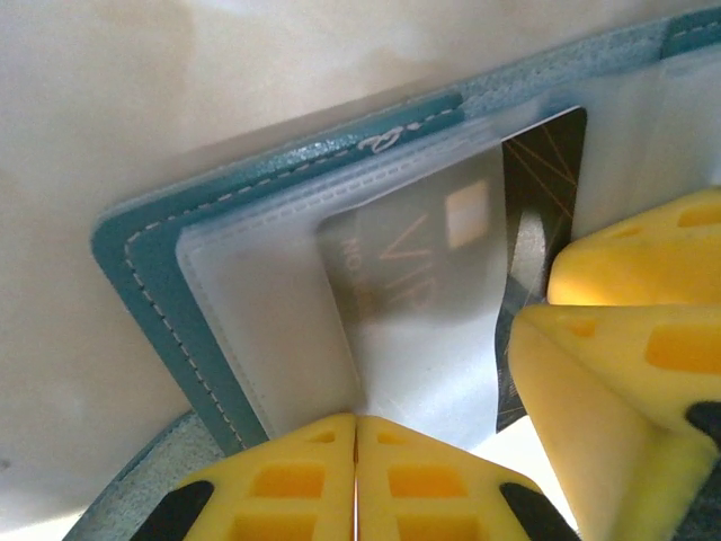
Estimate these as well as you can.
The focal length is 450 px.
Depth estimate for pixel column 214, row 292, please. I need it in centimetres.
approximately 6.7 cm

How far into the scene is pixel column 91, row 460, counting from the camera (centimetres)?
approximately 8.0 cm

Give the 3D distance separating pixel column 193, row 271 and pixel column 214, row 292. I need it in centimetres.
approximately 0.5 cm

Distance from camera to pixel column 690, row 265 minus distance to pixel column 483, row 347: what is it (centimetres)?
approximately -2.1 cm

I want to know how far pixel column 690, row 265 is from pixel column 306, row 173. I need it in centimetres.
approximately 7.0 cm

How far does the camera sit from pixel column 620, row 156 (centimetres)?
approximately 8.9 cm

